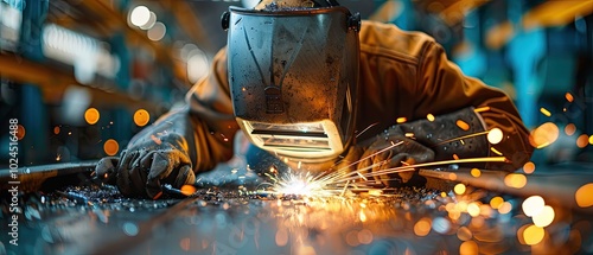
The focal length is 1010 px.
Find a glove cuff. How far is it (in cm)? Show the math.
Location: (452, 135)
Edges: (401, 127), (488, 141)
Size in the image = √((488 − 401)² + (141 − 127)²) = 88 px
Actual size ≈ 16.2 cm
Distance = focal length × actual size ÷ size in the image = 1010 × 16.2 ÷ 88 = 185.9 cm
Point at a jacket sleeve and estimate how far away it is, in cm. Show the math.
Location: (471, 94)
Edges: (419, 62), (530, 153)
Size in the image = √((530 − 419)² + (153 − 62)²) = 144 px
Actual size ≈ 28.5 cm
Distance = focal length × actual size ÷ size in the image = 1010 × 28.5 ÷ 144 = 199.9 cm
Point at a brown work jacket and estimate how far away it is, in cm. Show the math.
Location: (380, 100)
Edges: (190, 104), (503, 93)
Size in the image = √((503 − 190)² + (104 − 93)²) = 313 px
Actual size ≈ 62.1 cm
Distance = focal length × actual size ÷ size in the image = 1010 × 62.1 ÷ 313 = 200.4 cm
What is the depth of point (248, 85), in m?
1.612
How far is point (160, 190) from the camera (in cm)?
165.5
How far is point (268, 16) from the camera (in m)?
1.596
